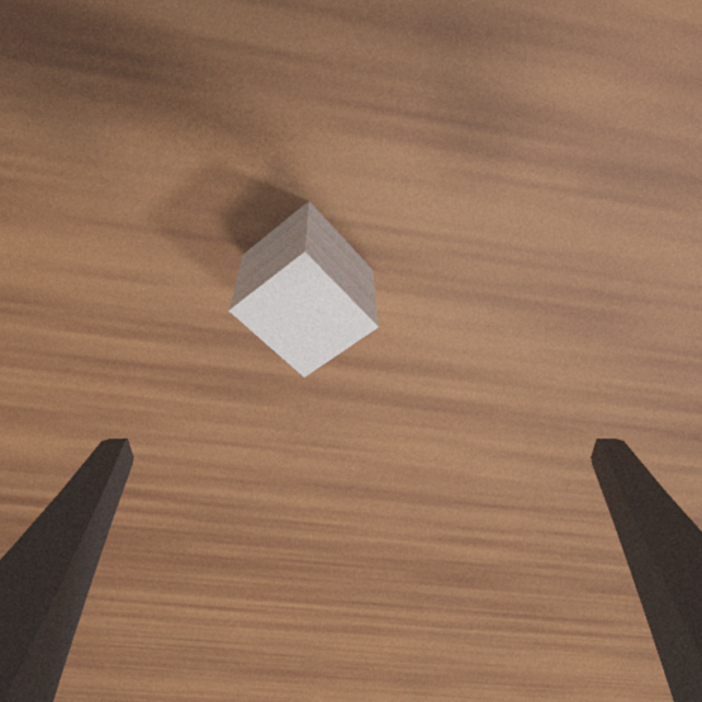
1. Find the distance between the block @ (306, 292) and the camera.
13.6 cm
2. Measured from the camera, is pixel (242, 617) farther than pixel (312, 268)?
Yes
3. How distant is pixel (650, 208) from pixel (695, 124)?
2.1 cm
4. If I'm looking through this camera, how far away is pixel (588, 317)?
17.3 cm
5. Pixel (33, 326) or pixel (695, 124): which one is nearer the camera?
Pixel (695, 124)
6. What's the z-distance of pixel (451, 344) from the camera?
17.8 cm
7. How far is pixel (650, 208) from me, looking through this camera?
15.4 cm
